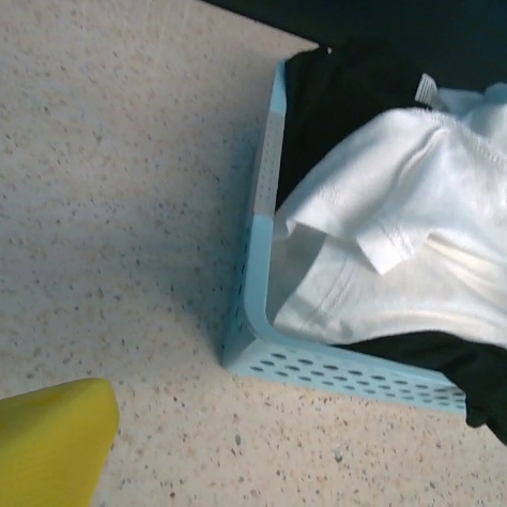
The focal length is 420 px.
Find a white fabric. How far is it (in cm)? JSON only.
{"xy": [444, 223], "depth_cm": 19.5}
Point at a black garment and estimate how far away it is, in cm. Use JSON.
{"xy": [498, 378], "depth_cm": 21.0}
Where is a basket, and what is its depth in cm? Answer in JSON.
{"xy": [256, 351], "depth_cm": 19.8}
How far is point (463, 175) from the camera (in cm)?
20.9
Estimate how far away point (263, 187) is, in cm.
21.6
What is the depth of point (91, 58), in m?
0.311
